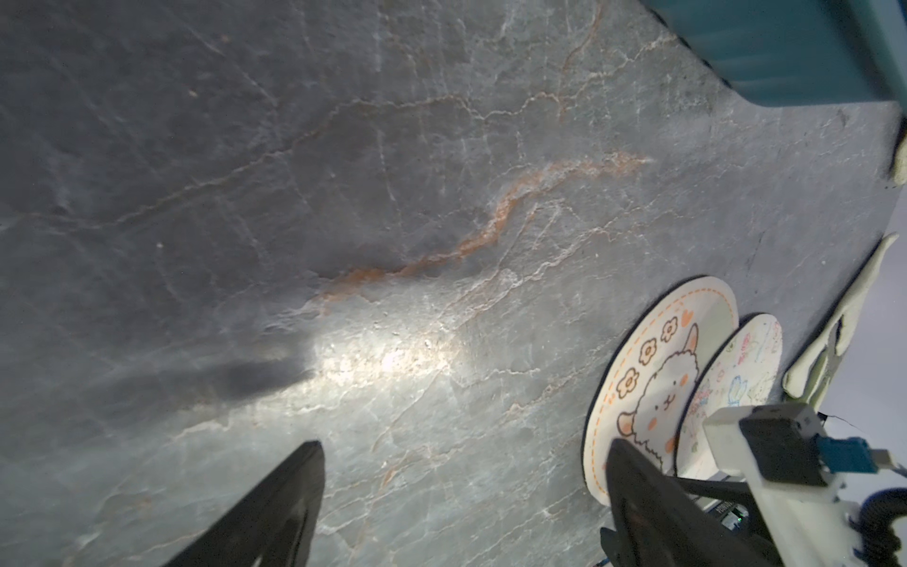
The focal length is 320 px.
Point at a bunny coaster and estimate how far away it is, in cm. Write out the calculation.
Position in the image: (738, 379)
Endpoints: (677, 470), (779, 324)
Span in pixels = sqrt((779 - 677)^2 + (470 - 324)^2) = 178 px
True span: about 16.8 cm
Depth = focal length * true span / span in pixels = 320 * 16.8 / 178 = 30.2 cm
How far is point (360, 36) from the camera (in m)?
0.10
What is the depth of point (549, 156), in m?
0.14
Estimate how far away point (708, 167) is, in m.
0.19
